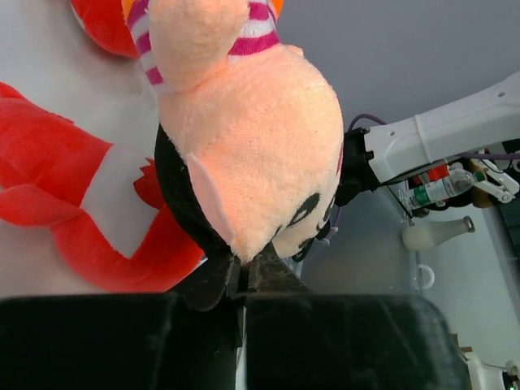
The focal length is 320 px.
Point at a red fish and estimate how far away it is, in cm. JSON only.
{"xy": [69, 182], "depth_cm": 19.9}
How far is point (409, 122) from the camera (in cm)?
41.0
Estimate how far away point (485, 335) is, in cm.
102.4
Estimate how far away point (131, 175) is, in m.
0.21
